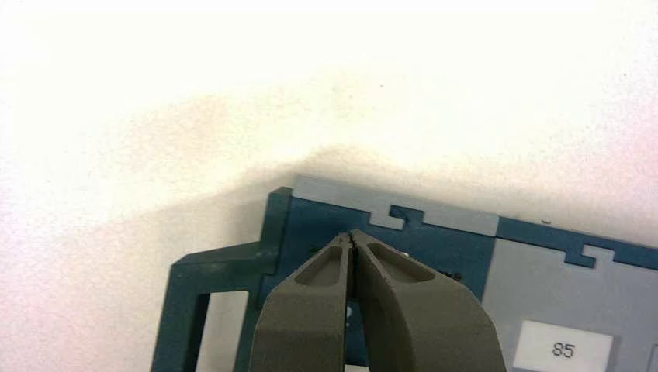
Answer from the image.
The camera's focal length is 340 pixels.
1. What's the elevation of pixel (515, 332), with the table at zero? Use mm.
87 mm
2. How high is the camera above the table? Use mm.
240 mm
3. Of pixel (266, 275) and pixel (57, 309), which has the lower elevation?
pixel (57, 309)
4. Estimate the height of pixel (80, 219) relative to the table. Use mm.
0 mm
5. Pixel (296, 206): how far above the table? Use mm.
87 mm
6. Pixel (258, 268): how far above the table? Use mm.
87 mm
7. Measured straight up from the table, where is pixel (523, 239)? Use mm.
87 mm
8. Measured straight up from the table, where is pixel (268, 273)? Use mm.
87 mm
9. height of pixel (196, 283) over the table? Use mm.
87 mm
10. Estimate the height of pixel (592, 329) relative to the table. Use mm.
87 mm
